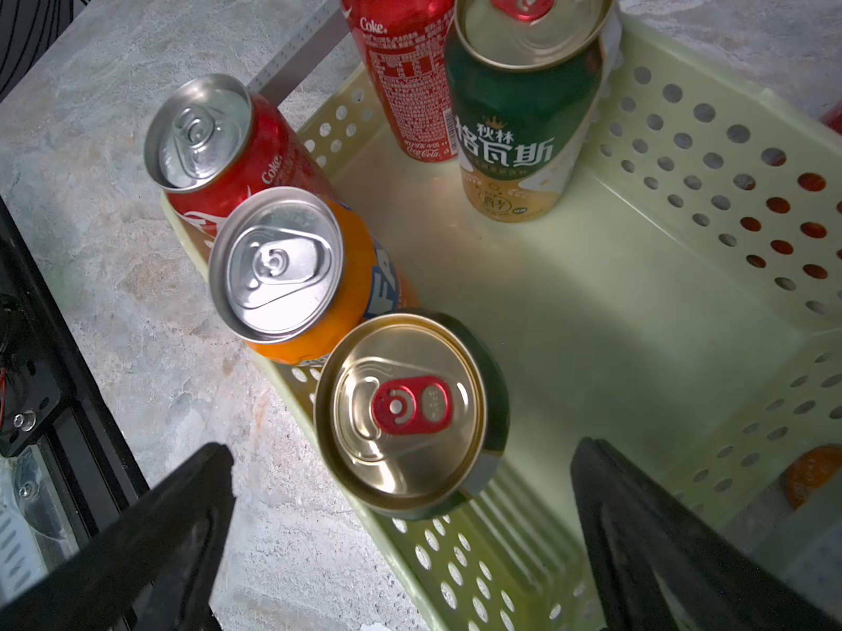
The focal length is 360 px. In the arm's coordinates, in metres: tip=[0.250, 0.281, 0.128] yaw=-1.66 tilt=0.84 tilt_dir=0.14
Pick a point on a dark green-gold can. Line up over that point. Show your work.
Dark green-gold can: at (404, 410)
Going straight down, the gripper lands at: (420, 512)
Gap right in the picture ≈ -0.003 m
Gap up in the picture ≈ 0.027 m
Picture right, in the arm's axes = (cos(yaw), sin(yaw)) = (cos(-1.66), sin(-1.66)) = (-0.089, -0.996)
Picture up, in the arm's axes = (-sin(yaw), cos(yaw)) = (0.996, -0.089)
Move = gap right * picture right + gap up * picture up = -0.003 * (-0.089, -0.996) + 0.027 * (0.996, -0.089) = (0.027, 0.001) m
Goal = tip + move = (0.250, 0.281) + (0.027, 0.001) = (0.277, 0.282) m
Distance to move = sqrt(0.027^2 + 0.001^2) = 0.027 m
Already lined up (within 0.02 m)? 0.027 >= 0.02, so no
